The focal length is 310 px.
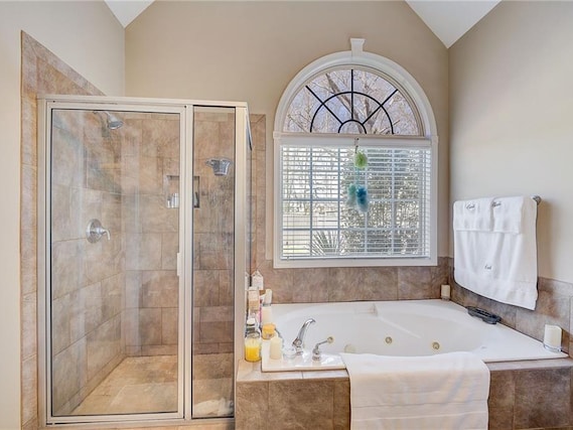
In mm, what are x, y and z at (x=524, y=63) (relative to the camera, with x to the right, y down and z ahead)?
(1489, -947, 1962)

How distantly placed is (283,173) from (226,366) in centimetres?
150

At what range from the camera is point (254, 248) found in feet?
8.39

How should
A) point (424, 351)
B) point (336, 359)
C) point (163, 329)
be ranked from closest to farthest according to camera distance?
point (336, 359) < point (163, 329) < point (424, 351)

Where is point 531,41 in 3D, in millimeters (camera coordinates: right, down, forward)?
(1495, -1058, 1913)

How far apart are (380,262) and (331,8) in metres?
2.16

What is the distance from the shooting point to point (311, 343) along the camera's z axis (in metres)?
2.32

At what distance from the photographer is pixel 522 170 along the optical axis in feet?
6.49

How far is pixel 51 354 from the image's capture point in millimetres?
1671

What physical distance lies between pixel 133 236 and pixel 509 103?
8.68 feet

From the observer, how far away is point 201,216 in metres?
1.80

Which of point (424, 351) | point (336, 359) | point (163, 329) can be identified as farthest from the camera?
point (424, 351)

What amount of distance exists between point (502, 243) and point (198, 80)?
251 centimetres

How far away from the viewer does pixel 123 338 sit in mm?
2127

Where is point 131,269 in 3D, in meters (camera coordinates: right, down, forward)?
(-1.04, 0.37, 2.11)

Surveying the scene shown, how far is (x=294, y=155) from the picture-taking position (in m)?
2.63

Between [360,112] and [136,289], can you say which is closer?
[136,289]

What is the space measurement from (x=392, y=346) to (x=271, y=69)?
240cm

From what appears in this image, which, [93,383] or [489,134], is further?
[489,134]

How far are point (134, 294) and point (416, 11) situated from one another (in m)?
3.14

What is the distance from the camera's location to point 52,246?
1666 mm

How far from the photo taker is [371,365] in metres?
1.54

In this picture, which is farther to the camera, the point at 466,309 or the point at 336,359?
the point at 466,309
